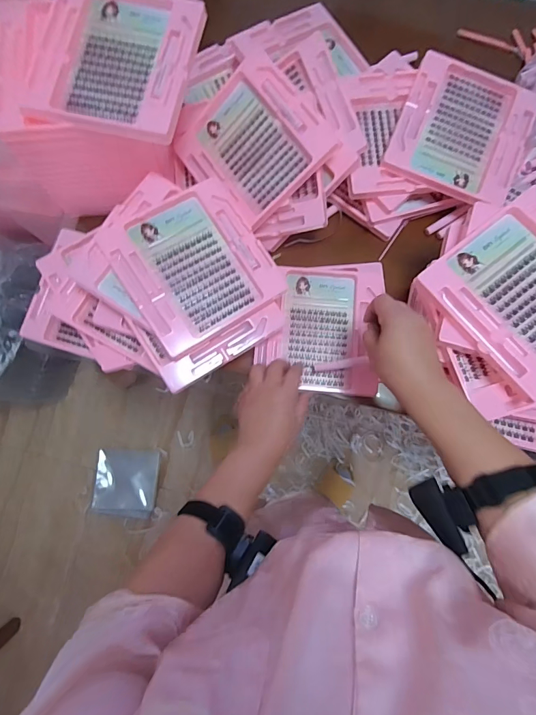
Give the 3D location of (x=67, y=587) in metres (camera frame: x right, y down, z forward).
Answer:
(-0.710, 0.812, 1.380)

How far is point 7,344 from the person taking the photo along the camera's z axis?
106.8 cm

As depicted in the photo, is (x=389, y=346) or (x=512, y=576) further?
(x=389, y=346)

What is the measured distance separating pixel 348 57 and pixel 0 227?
40.36 inches

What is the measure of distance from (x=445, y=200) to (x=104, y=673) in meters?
0.709

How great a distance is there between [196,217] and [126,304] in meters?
0.156

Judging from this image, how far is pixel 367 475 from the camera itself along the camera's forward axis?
1.359m

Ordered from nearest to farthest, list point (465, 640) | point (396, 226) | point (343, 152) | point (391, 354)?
point (465, 640) → point (391, 354) → point (343, 152) → point (396, 226)

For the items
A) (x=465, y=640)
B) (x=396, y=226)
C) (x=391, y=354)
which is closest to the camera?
(x=465, y=640)

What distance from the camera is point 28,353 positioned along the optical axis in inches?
48.32

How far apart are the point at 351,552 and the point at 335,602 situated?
49 millimetres

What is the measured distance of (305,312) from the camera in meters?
0.624

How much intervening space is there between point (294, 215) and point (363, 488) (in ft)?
3.423

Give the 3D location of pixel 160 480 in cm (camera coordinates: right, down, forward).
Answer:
(-38.3, 43.9, 139.2)

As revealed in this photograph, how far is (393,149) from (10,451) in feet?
5.127

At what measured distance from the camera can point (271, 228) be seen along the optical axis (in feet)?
2.002

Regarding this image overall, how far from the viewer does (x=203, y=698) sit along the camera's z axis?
221mm

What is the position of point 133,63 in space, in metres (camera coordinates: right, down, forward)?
(-0.173, -0.378, 0.502)

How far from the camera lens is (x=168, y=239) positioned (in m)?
0.544

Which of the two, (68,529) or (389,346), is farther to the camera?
(68,529)

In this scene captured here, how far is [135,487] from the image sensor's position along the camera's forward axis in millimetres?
1335

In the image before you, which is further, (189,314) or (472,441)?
(189,314)

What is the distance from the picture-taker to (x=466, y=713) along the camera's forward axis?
211mm
